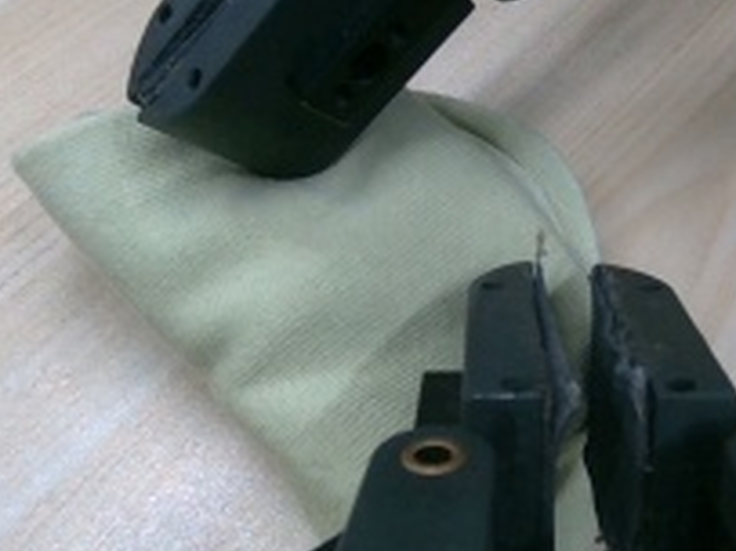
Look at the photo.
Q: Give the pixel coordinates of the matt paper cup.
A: I don't see the matt paper cup anywhere in the frame.
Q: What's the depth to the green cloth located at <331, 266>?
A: 10 centimetres
